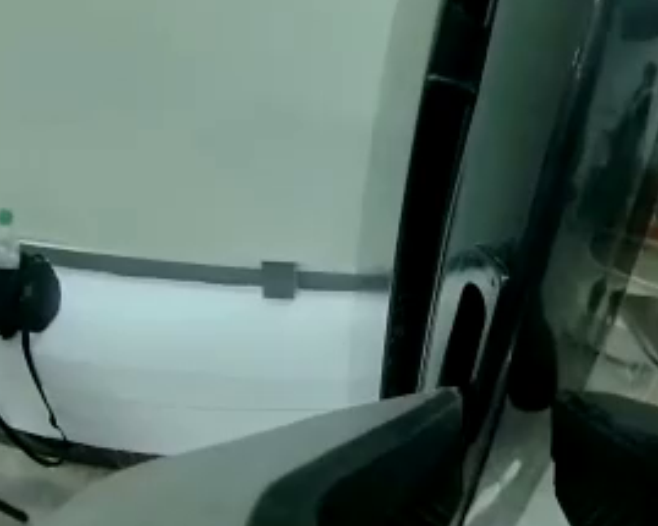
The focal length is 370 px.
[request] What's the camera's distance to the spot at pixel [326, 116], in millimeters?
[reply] 727 mm
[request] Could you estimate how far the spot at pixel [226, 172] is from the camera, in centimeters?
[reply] 80.6 cm
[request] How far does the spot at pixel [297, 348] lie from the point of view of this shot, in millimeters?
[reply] 861 mm
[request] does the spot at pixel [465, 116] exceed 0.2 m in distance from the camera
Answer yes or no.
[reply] no
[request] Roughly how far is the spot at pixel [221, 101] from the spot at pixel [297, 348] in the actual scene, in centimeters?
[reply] 52.5 cm
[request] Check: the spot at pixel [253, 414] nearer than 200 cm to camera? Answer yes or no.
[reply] yes
